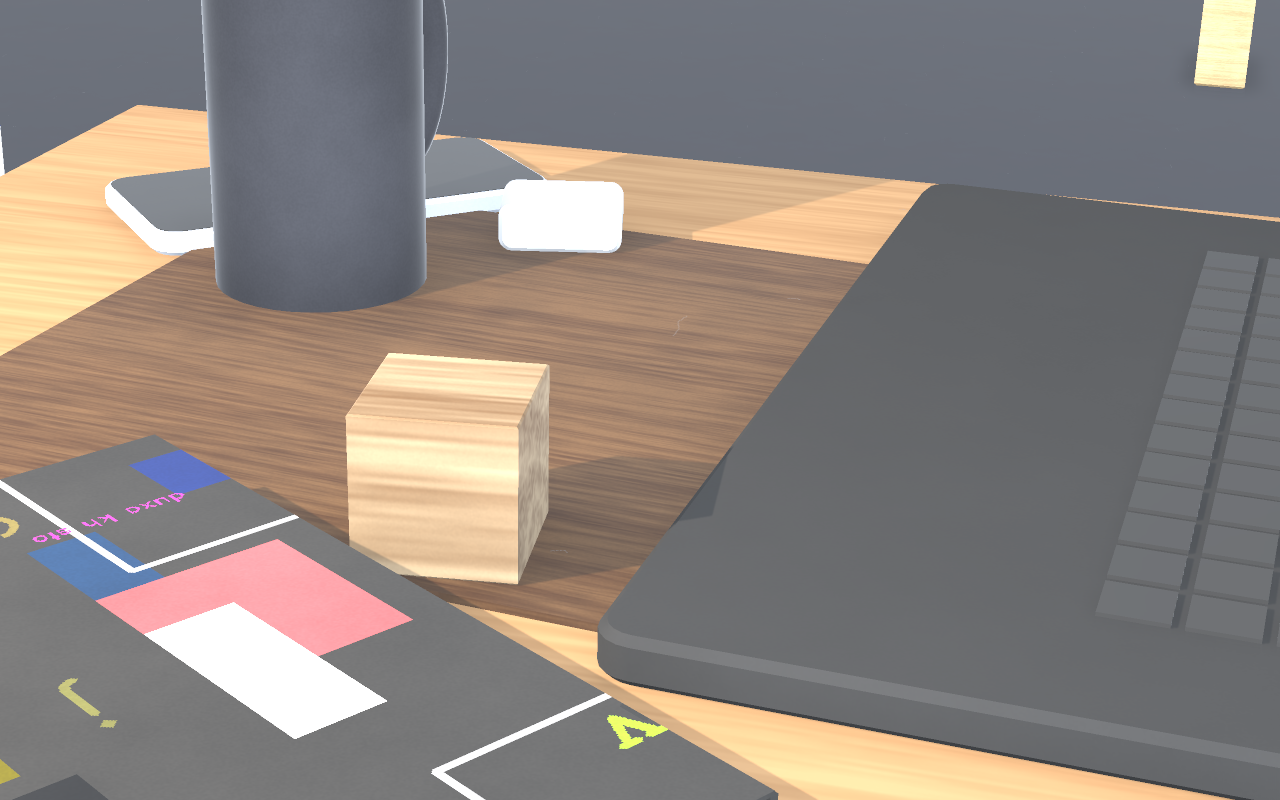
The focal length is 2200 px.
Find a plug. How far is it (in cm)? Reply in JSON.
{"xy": [561, 216], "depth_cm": 71.8}
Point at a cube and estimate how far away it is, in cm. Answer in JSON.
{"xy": [449, 466], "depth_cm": 49.5}
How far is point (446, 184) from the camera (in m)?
0.77
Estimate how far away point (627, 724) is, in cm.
41.0
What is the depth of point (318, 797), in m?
0.39
